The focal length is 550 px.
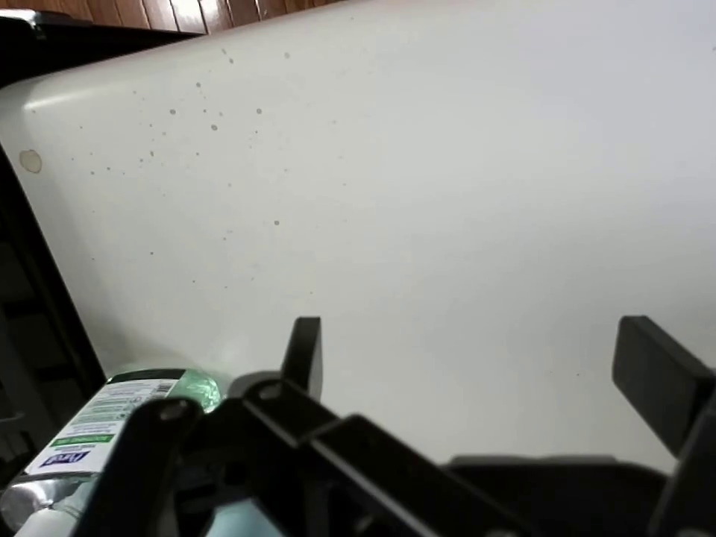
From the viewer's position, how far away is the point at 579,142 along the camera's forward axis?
262 mm

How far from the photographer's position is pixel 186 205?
0.30 metres

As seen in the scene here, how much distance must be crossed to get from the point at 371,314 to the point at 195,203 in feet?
0.38

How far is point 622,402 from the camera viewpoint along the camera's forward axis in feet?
1.03

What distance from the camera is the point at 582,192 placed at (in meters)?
0.27

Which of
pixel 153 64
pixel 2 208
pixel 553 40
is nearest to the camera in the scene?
pixel 553 40

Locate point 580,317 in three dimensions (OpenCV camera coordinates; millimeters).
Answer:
(122, 27, 297)

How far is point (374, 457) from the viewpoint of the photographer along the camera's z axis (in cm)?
8.8

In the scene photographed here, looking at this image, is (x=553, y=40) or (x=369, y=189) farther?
(x=369, y=189)

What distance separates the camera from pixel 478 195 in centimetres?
27.8

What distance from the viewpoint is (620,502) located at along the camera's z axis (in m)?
0.09

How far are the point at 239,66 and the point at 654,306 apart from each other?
9.76 inches

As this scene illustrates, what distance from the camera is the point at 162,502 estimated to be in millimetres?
85

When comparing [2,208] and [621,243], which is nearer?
[621,243]

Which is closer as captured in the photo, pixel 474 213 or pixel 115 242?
pixel 474 213

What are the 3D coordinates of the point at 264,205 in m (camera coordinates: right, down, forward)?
(-0.050, -0.034, 0.293)

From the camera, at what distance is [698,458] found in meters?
0.09

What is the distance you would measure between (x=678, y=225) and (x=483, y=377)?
13.0 cm

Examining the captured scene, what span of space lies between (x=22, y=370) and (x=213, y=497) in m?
0.26

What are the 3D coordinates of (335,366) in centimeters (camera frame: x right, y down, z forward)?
(-1.3, 5.9, 32.7)

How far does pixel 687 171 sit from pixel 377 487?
0.25 m

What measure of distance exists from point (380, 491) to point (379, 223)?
21.7 centimetres

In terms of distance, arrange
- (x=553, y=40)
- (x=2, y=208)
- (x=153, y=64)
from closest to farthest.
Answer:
(x=553, y=40), (x=153, y=64), (x=2, y=208)
